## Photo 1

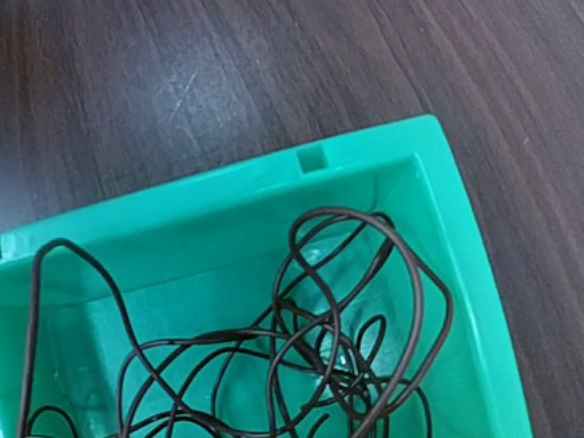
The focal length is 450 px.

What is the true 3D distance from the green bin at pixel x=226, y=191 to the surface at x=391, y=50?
They're about 13.9 cm apart.
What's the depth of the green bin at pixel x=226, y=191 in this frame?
Roughly 10.7 cm from the viewpoint.
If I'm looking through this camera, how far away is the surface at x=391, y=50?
Depth: 20.6 cm.
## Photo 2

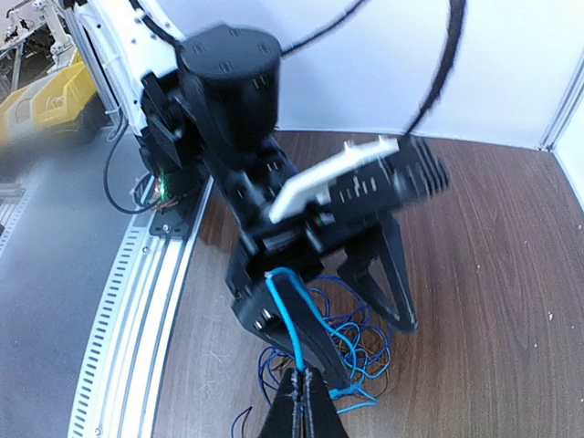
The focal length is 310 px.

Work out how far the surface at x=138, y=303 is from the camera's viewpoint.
Approximately 38.1 cm.
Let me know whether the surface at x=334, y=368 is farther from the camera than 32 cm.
no
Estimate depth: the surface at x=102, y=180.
About 52.5 cm.
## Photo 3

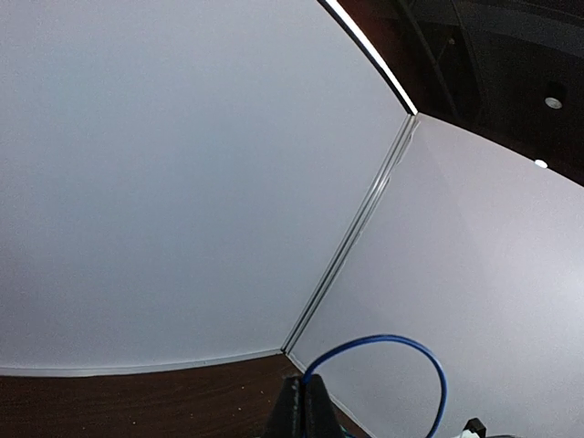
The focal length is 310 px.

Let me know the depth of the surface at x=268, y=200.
It's 71.9 cm away.
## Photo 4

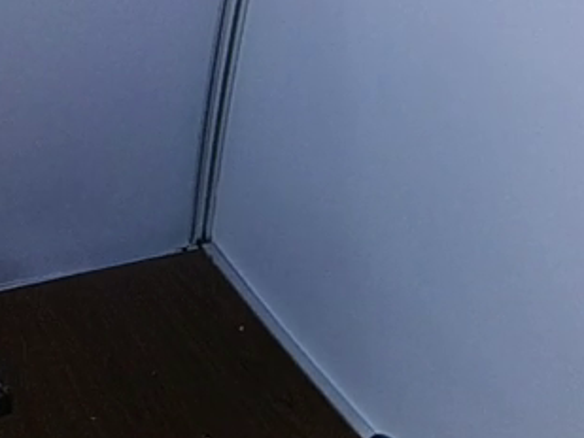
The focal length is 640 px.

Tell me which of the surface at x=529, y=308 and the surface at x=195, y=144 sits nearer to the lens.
The closer one is the surface at x=529, y=308.
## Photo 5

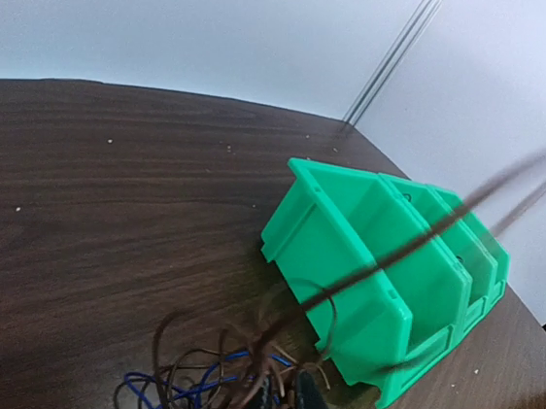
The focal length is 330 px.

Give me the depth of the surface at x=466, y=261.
Its depth is about 33.8 cm.
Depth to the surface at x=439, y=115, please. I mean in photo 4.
Around 63.4 cm.
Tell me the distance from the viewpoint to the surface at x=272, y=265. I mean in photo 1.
17.9 cm from the camera.
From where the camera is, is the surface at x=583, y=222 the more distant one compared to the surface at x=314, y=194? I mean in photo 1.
yes
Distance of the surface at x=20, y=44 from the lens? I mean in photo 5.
Somewhere near 27.6 cm.
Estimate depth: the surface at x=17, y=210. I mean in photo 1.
18.7 cm from the camera.
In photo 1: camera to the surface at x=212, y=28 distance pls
Roughly 20.9 cm from the viewpoint.
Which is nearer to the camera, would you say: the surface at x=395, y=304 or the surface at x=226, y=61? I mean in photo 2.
The surface at x=226, y=61, by the look of it.
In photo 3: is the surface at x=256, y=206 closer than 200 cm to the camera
yes
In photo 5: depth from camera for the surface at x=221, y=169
33.9 cm from the camera.
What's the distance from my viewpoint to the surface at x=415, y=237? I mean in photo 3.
Estimated at 89.6 cm.
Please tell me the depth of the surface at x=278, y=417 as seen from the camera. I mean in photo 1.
It's roughly 16.6 cm from the lens.
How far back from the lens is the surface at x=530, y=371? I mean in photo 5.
About 33.4 cm from the camera.
